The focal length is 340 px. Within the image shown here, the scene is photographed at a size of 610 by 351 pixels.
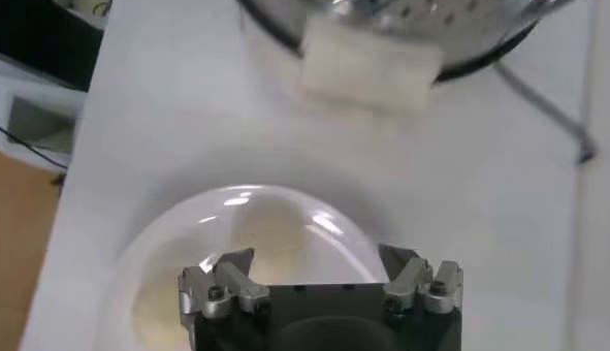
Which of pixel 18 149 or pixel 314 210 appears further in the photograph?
pixel 18 149

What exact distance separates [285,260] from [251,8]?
250 millimetres

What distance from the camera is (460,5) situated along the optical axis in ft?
0.630

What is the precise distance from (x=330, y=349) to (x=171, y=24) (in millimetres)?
415

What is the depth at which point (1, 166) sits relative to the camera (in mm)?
1106

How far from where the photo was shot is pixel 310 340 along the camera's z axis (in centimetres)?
12.2

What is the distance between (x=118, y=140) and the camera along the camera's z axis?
387 millimetres

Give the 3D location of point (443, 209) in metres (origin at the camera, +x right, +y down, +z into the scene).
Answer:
(0.164, 0.040, 0.400)

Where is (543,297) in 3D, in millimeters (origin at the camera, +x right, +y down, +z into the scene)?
(282, 144, 392)

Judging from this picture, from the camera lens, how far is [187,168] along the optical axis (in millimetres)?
388

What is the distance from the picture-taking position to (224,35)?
0.412 meters

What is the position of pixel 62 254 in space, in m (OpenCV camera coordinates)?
(-0.263, 0.086, 0.366)

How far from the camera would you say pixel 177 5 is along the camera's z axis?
1.352 feet

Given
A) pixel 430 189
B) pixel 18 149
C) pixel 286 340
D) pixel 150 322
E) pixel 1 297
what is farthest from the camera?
pixel 1 297

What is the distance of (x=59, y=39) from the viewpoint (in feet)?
2.593

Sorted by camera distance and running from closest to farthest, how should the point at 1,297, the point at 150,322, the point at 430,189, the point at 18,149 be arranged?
the point at 150,322, the point at 430,189, the point at 18,149, the point at 1,297

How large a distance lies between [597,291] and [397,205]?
0.860ft

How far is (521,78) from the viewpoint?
428 mm

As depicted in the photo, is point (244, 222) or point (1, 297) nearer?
point (244, 222)

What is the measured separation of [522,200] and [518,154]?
0.057 metres

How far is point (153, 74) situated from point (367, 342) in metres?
0.387

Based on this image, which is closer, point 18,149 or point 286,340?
point 286,340

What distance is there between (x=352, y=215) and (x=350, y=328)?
0.882 feet
